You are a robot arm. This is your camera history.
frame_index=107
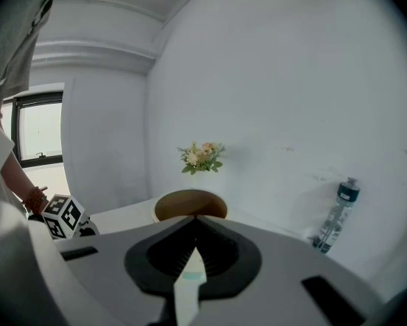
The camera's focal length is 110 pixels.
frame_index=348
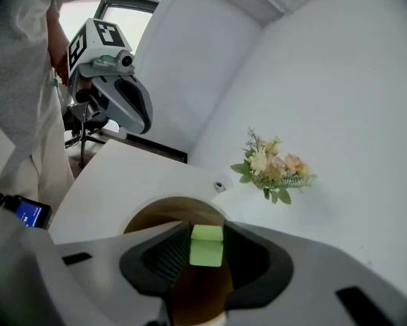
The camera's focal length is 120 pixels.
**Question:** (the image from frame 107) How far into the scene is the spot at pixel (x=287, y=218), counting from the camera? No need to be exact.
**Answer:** ~360 mm.

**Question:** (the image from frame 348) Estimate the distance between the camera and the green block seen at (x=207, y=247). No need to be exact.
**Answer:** ~102 mm.

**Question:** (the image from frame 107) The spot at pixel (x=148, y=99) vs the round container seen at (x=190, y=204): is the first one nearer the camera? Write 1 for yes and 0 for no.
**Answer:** 0

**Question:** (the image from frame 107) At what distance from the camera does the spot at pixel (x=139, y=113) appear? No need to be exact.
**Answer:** ~1306 mm.

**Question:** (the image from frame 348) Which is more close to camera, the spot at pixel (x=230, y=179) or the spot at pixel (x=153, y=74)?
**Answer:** The spot at pixel (x=230, y=179).

